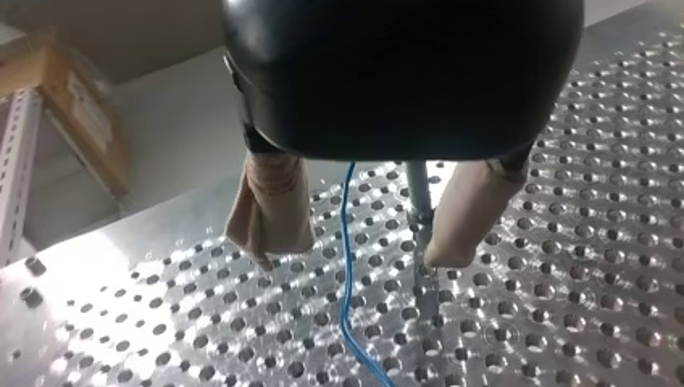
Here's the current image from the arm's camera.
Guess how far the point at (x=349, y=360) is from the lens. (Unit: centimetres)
22.6 cm, roughly.

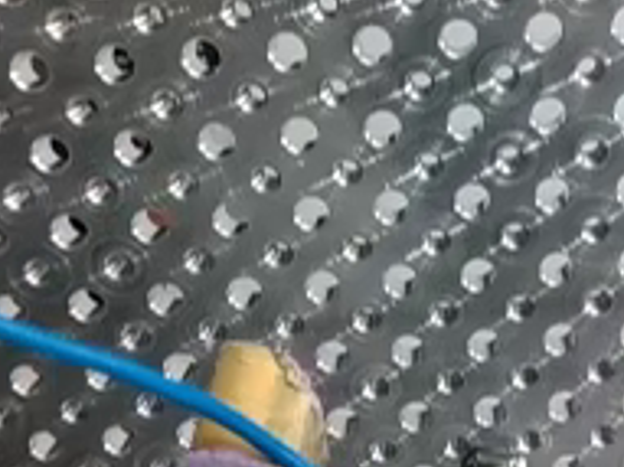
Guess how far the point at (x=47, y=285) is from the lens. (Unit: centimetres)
26.1 cm, roughly.

